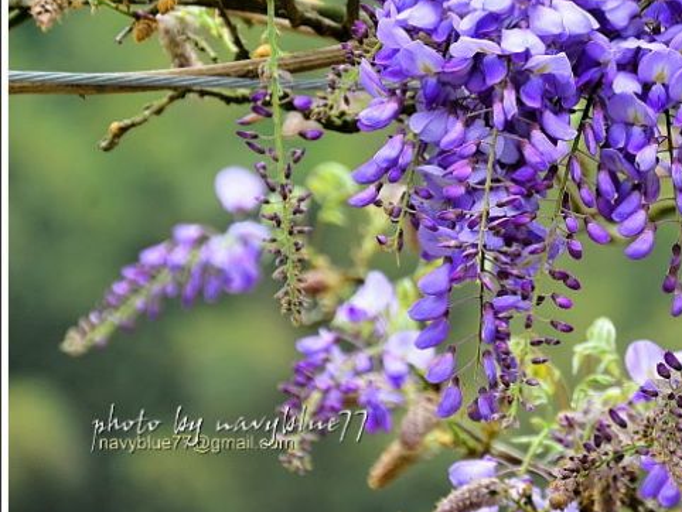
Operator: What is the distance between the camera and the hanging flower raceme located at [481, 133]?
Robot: 1150 millimeters
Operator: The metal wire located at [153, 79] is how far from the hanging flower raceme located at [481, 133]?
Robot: 225 millimeters
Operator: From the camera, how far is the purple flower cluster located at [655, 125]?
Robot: 1174 millimeters
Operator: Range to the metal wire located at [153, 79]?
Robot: 1268 millimeters
